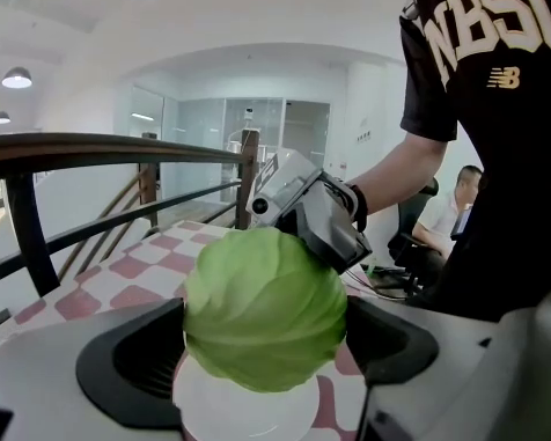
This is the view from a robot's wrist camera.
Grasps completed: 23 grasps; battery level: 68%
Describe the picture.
A gripper holds a green cabbage above a white plate, while a person in a black shirt stands on the right with a hand on a grey device and another person sits in the background.

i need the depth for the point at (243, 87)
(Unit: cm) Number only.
283.4

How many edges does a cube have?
A cube has 12 edges.

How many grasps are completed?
23 grasps.

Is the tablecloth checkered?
Yes, the tablecloth has a checkered pattern.

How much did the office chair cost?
I can't tell the chair's price from a photo.

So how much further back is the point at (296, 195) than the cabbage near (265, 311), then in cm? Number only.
10.2

